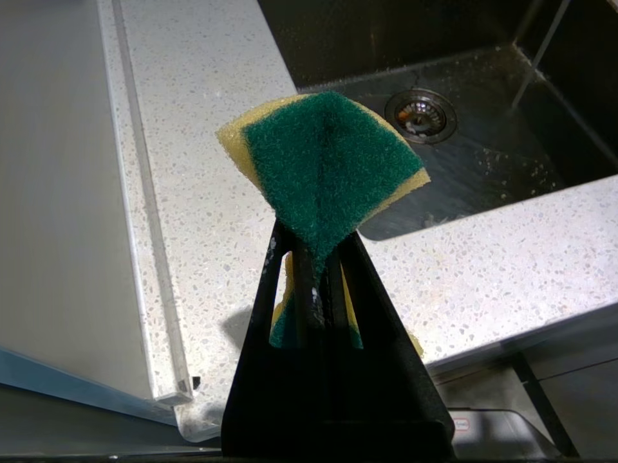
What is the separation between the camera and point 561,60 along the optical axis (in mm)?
639

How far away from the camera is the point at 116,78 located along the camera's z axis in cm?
33.3

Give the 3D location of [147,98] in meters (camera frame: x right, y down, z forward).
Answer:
(-0.154, -0.126, 0.384)

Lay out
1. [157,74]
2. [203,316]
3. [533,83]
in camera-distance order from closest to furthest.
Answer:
[203,316] → [157,74] → [533,83]

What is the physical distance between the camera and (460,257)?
319 millimetres

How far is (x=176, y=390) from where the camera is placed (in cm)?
24.3

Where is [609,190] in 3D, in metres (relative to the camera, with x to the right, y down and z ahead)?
(0.244, -0.034, 0.357)

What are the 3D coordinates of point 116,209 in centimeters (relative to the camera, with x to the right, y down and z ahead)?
(-12.5, -1.4, 26.0)

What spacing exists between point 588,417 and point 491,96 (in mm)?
633

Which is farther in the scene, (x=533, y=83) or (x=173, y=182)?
(x=533, y=83)

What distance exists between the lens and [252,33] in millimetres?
439

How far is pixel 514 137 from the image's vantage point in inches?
26.41

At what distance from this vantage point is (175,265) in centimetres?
30.5

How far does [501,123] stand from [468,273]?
0.462 metres

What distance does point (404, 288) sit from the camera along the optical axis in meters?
0.305

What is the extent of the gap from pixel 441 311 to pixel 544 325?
2.79 inches

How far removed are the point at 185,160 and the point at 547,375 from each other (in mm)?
905

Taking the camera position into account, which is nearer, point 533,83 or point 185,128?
point 185,128

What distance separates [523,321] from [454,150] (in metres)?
0.418

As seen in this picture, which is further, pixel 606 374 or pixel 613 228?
pixel 606 374

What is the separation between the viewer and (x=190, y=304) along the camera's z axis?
0.292 meters

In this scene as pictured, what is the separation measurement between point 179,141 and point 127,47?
0.142m

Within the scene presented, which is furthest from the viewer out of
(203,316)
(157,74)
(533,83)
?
(533,83)
